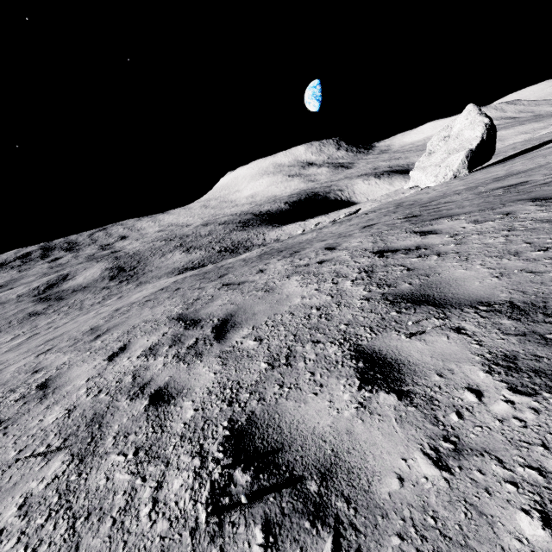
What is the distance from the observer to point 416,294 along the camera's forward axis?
118 inches

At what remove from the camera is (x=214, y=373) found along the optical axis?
2736 mm

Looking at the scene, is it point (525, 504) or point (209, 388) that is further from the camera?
point (209, 388)

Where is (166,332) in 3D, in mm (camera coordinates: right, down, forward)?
(-1831, 948, 4633)

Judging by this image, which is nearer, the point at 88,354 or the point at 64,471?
the point at 64,471

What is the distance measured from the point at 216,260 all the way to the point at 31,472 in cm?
5547

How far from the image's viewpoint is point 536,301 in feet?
7.29

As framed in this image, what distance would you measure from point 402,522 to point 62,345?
327 inches

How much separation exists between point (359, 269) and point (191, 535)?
3.79 metres

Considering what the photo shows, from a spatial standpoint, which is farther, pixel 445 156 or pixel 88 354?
pixel 445 156

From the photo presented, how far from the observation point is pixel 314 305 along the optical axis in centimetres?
357

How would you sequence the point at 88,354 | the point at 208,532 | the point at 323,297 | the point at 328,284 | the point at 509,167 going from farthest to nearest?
the point at 509,167 → the point at 88,354 → the point at 328,284 → the point at 323,297 → the point at 208,532

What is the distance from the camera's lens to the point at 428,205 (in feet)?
34.2

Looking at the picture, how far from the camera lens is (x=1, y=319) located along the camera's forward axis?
5056cm

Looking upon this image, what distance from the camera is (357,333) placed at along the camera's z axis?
2609 mm

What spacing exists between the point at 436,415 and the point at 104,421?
274 cm

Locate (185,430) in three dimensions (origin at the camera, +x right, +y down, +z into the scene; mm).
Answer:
(-666, 1144, 2039)

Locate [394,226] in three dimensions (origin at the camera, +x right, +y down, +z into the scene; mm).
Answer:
(2994, -1252, 6969)

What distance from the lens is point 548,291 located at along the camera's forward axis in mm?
2309

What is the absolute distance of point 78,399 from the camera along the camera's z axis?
322cm

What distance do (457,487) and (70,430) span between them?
3.11 meters

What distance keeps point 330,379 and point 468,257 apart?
8.75 feet

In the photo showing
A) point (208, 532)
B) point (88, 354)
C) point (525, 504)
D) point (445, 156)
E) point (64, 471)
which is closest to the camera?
point (525, 504)
